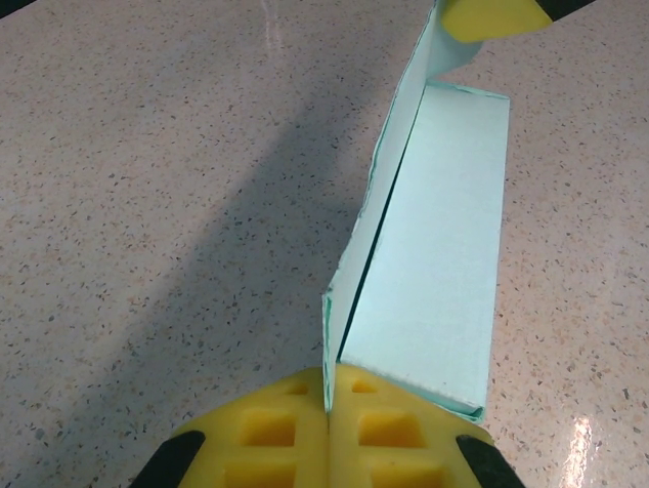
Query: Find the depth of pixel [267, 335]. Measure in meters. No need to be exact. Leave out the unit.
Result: 0.22
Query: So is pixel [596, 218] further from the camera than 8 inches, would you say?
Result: Yes
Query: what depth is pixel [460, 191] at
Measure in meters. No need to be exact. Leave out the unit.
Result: 0.14
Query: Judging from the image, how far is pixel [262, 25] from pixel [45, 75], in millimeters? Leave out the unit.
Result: 206
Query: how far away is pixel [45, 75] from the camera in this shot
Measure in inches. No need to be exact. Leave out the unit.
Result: 14
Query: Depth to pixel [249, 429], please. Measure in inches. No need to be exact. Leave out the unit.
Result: 3
